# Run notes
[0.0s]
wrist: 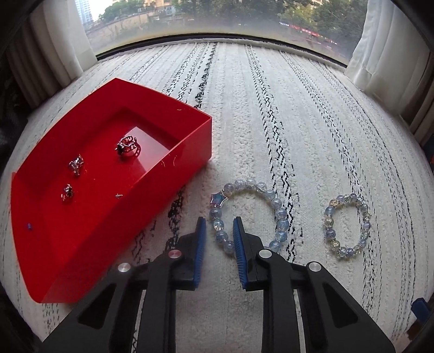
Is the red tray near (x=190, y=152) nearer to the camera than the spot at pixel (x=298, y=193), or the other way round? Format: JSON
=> {"answer": "red tray near (x=190, y=152)"}
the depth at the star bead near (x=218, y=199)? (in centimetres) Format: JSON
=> {"answer_cm": 13.6}
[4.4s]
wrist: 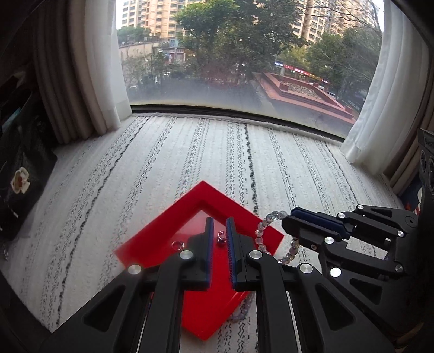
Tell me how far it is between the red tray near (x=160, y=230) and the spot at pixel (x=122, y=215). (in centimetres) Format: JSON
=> {"answer_cm": 9.8}
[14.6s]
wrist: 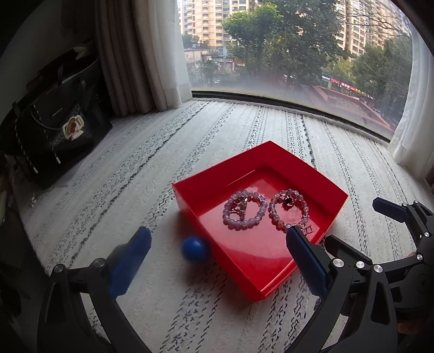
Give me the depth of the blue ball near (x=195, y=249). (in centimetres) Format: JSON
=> {"answer_cm": 16.1}
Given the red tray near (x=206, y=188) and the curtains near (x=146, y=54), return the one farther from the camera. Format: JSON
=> {"answer": "curtains"}
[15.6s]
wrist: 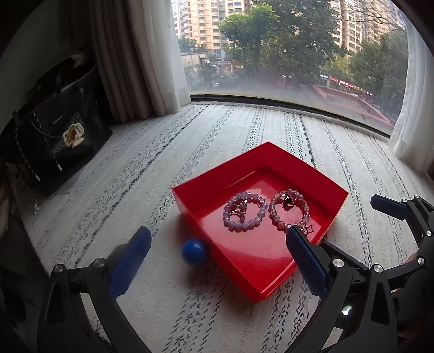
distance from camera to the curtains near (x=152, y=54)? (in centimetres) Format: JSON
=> {"answer_cm": 41.7}
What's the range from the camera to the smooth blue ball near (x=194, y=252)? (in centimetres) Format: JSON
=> {"answer_cm": 16.2}
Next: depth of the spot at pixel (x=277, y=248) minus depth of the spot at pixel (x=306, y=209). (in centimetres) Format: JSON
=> {"answer_cm": -3.1}
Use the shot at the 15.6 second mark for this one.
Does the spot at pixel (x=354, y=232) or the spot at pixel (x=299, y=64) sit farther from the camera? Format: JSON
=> {"answer": "spot at pixel (x=299, y=64)"}
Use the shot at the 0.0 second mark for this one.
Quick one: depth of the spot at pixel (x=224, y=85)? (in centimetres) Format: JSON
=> {"answer_cm": 23.2}
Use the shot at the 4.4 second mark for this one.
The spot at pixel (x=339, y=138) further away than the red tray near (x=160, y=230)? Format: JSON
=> {"answer": true}
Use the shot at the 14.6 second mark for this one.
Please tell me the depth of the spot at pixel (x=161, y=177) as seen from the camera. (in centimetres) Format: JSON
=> {"answer_cm": 30.8}
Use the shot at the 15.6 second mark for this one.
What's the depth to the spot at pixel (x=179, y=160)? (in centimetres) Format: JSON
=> {"answer_cm": 35.6}
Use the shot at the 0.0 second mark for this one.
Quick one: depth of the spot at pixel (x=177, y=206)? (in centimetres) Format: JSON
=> {"answer_cm": 13.8}
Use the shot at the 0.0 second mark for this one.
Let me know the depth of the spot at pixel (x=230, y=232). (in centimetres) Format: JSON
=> {"answer_cm": 12.8}
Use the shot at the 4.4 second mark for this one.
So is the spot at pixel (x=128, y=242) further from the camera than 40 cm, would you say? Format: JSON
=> {"answer": false}
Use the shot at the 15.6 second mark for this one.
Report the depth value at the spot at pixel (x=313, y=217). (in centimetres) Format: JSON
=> {"answer_cm": 23.2}
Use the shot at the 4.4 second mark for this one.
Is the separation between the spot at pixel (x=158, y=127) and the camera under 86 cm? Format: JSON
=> {"answer": true}
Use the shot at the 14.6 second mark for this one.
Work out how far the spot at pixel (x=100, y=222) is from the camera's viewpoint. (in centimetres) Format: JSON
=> {"answer_cm": 23.1}
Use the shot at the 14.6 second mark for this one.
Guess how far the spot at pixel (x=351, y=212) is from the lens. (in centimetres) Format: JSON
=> {"answer_cm": 23.4}
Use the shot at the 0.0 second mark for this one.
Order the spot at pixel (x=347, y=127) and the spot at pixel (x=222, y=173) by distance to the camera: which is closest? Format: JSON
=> {"answer": "spot at pixel (x=222, y=173)"}
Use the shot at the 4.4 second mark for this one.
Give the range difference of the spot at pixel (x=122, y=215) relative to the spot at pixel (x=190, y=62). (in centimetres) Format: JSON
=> {"answer_cm": -17.4}
